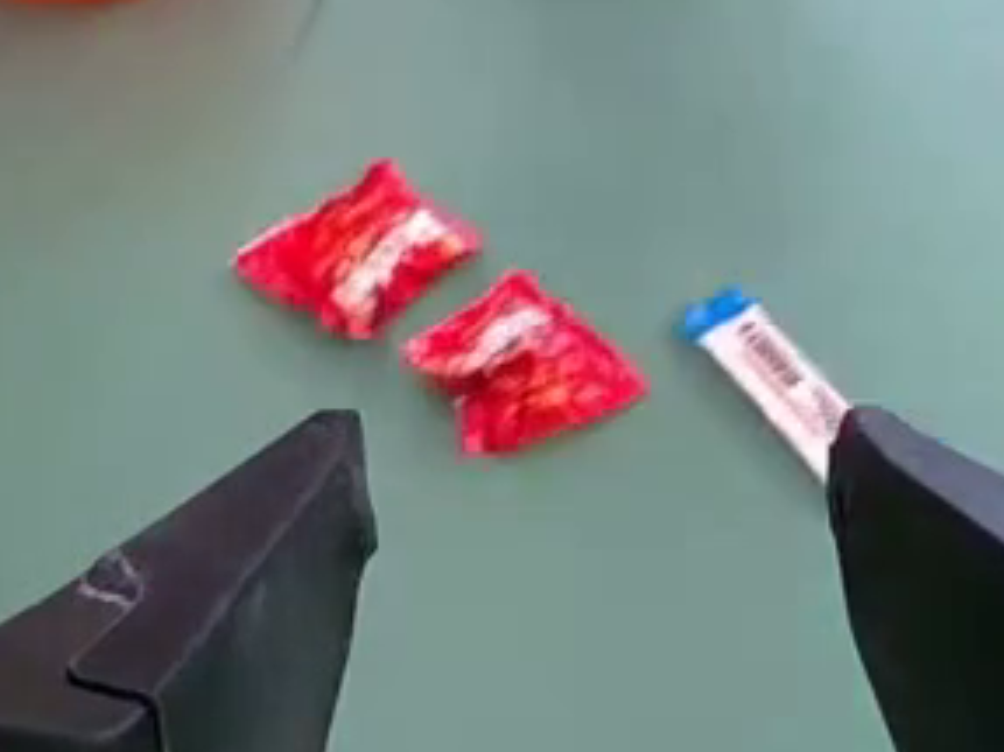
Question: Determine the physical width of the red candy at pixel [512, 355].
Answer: Just about 0.062 meters.

